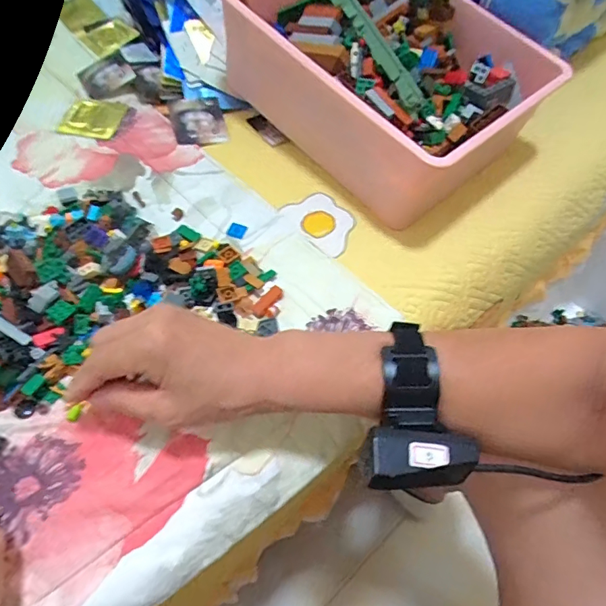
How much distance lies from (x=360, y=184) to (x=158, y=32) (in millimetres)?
322

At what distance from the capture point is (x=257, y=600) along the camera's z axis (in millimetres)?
698

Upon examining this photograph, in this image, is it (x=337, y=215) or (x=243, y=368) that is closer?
(x=243, y=368)

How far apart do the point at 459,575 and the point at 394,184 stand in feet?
1.988

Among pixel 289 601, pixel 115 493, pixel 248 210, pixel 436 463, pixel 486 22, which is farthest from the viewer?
pixel 289 601

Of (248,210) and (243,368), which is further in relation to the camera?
(248,210)

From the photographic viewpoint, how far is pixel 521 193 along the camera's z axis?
53.0 cm

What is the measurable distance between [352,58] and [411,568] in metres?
0.705

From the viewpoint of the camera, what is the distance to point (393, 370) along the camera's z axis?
12.08 inches

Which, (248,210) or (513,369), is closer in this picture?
(513,369)

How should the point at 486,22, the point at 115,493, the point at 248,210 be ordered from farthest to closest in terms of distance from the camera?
the point at 486,22, the point at 248,210, the point at 115,493

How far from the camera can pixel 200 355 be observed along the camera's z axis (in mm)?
286

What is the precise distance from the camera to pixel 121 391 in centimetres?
30.2

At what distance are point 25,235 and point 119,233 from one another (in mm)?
80

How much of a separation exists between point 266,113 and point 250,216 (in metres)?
0.146

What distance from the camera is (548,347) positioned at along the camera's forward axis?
11.92 inches

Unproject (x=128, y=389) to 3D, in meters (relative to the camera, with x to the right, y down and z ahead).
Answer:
(-0.111, 0.055, 0.302)

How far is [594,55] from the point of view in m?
0.717

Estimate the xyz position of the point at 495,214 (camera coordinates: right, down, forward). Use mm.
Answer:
(208, -95, 511)

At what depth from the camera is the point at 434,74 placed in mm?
453

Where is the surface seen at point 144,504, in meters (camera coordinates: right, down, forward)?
(-0.106, 0.135, 0.316)

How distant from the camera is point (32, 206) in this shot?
1.509 feet

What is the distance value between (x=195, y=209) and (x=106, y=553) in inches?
11.93
